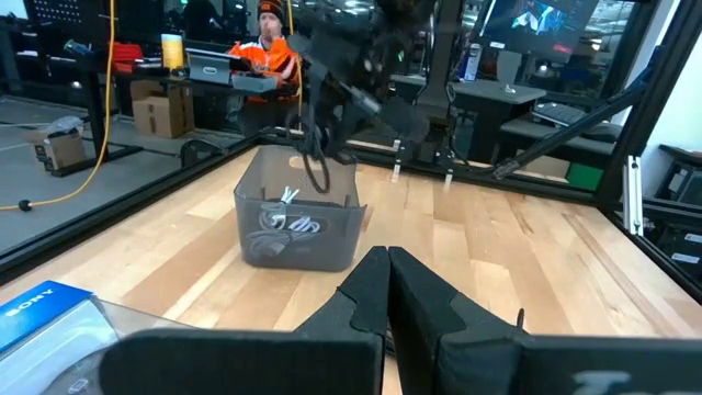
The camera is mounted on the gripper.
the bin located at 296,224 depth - 0.371 metres
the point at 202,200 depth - 0.520 metres
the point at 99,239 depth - 0.393 metres
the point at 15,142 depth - 2.676 metres
